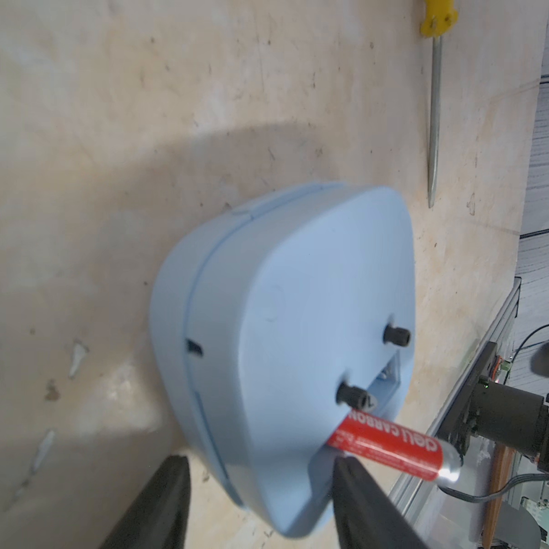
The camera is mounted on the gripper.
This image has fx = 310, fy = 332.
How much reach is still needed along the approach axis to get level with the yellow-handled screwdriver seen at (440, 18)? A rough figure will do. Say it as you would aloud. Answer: fourteen centimetres
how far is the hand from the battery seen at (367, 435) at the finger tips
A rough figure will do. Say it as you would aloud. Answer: four centimetres
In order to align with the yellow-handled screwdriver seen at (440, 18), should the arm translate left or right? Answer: right
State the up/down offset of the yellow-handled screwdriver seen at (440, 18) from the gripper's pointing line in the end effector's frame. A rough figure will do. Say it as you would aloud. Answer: up thirteen centimetres
